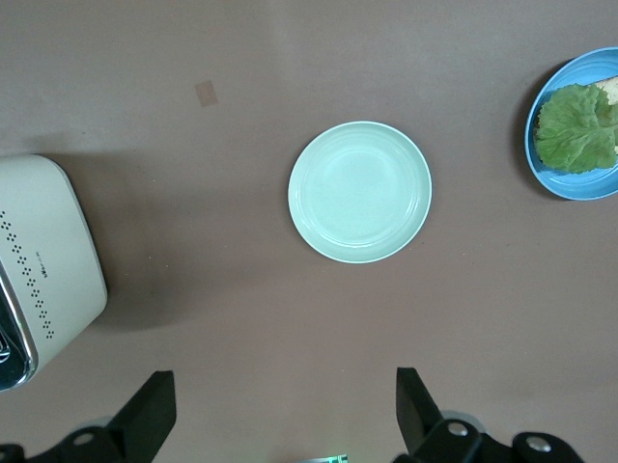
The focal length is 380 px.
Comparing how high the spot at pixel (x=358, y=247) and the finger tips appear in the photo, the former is higher.
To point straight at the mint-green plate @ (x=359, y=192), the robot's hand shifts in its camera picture up.
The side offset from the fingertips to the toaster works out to 29.5 cm left.
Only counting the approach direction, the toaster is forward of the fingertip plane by 27.3 cm.
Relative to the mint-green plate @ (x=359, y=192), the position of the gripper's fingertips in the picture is lower.
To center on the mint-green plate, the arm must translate right.
